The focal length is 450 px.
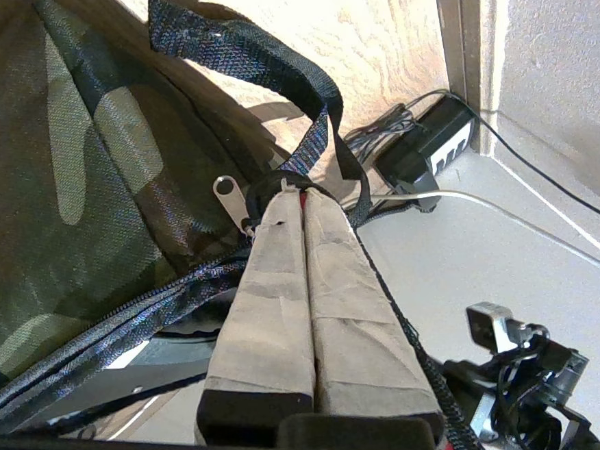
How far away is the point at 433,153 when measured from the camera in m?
0.665

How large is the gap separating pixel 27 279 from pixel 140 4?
17.2 cm

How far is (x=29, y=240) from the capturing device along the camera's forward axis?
0.595 feet

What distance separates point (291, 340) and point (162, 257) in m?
0.097

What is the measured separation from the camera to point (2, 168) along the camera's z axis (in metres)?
0.188

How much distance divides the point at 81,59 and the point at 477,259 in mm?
777

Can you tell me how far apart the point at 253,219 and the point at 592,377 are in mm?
766

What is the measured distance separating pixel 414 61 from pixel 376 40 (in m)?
0.103

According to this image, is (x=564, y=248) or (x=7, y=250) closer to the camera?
(x=7, y=250)

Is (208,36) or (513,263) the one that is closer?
(208,36)

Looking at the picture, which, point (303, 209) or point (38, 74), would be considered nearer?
point (303, 209)

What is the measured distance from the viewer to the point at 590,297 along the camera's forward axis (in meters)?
0.757

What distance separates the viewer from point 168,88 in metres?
0.187

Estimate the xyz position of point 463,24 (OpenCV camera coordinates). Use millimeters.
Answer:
(162, -202, 462)

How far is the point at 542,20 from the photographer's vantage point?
371 mm

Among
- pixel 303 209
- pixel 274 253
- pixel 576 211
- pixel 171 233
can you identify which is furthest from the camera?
pixel 576 211

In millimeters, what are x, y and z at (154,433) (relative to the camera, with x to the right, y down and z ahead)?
(-325, 461, 955)

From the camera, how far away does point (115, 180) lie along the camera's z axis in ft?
0.558

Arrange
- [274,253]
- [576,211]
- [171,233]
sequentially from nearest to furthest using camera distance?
[274,253], [171,233], [576,211]

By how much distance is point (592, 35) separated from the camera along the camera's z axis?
13.42 inches

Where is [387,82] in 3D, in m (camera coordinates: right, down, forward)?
(0.101, -0.170, 0.540)

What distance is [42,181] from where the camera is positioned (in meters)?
0.181
